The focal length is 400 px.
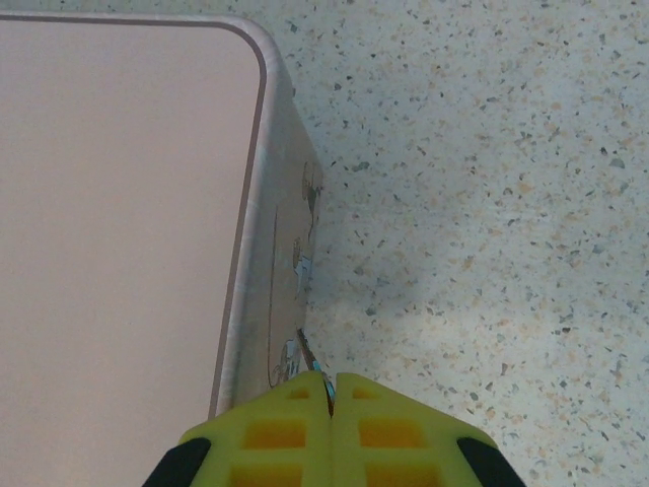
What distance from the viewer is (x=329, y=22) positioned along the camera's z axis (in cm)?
18.0

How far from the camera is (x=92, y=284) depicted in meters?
0.084

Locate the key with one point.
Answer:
(310, 355)

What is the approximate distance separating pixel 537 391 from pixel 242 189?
136 mm

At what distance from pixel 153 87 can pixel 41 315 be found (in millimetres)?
57

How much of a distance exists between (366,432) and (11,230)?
9.1cm

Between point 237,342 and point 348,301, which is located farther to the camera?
point 348,301

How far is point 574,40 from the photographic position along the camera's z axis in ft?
0.536

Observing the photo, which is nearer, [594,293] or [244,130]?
[244,130]

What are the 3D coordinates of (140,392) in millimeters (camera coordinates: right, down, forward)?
(-37, 29, 79)

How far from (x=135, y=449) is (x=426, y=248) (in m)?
0.121

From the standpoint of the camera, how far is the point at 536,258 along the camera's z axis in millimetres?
155

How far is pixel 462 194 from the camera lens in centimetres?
16.2

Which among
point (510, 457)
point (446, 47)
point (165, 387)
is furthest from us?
point (446, 47)

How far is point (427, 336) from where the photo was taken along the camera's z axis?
15.8 cm

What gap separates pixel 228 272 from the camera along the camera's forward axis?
80 millimetres

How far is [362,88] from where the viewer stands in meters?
0.174

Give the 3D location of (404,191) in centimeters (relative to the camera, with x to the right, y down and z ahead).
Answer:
(3.3, -2.3, 16.6)
